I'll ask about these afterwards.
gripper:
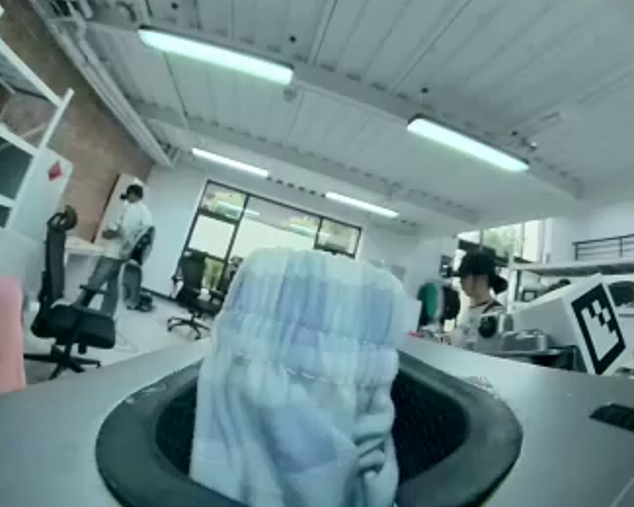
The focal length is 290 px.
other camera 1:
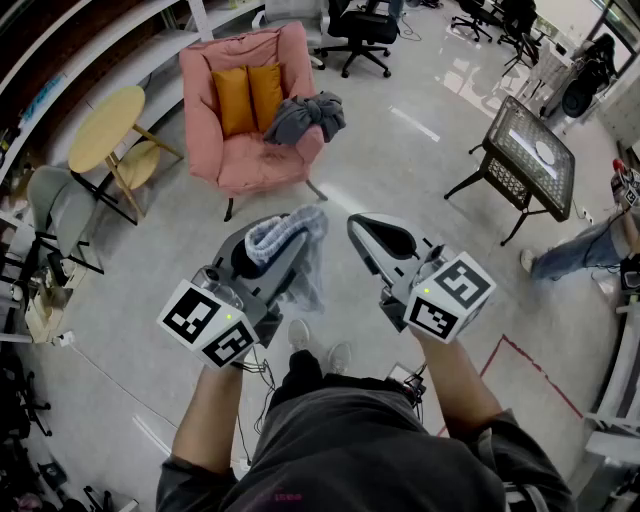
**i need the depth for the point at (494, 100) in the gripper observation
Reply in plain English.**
The distance between the camera and the point at (494, 100) in the gripper observation comes out to 2.04 m.

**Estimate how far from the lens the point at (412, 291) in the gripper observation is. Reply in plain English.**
From where the picture was taken, the point at (412, 291) in the gripper observation is about 6.08 m away.

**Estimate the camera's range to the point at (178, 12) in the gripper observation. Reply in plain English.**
The z-distance from the camera to the point at (178, 12) in the gripper observation is 1.73 m.

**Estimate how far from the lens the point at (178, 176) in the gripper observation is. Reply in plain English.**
The estimated depth of the point at (178, 176) in the gripper observation from the camera is 5.16 m.

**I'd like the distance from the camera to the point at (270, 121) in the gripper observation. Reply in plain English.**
The z-distance from the camera to the point at (270, 121) in the gripper observation is 3.37 m.

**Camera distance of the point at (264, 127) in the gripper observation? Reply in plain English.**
The point at (264, 127) in the gripper observation is at a depth of 3.57 m.

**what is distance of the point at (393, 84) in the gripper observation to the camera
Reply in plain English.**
The point at (393, 84) in the gripper observation has a depth from the camera of 2.19 m.

